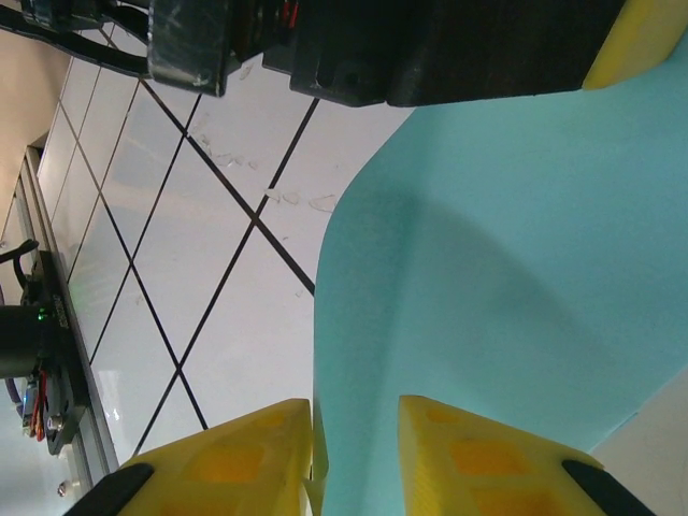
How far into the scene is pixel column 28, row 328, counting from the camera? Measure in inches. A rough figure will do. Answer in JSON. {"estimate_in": 14}
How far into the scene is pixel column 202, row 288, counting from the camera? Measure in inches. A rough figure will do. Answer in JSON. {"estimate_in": 9}
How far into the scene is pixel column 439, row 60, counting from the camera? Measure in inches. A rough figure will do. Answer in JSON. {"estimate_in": 3}
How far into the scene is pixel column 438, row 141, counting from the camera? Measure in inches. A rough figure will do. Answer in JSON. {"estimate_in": 5}
